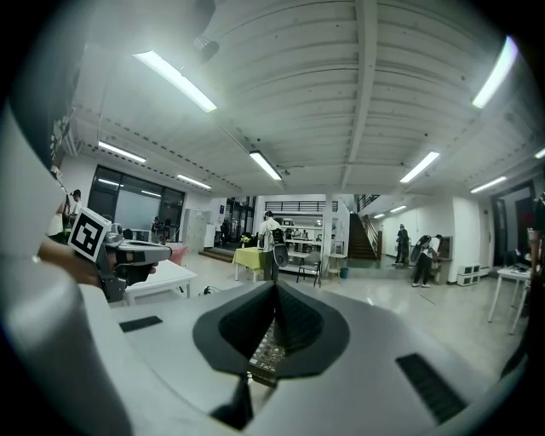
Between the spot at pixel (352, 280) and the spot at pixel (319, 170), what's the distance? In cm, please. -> 307.3 centimeters.
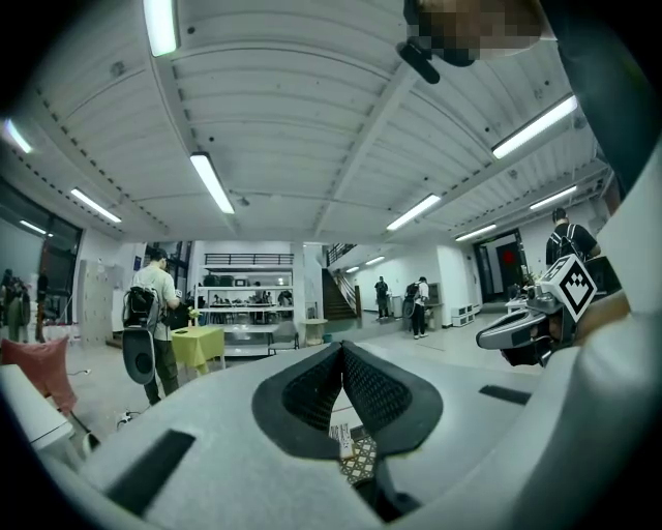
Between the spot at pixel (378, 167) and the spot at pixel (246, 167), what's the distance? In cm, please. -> 176.3 centimeters.
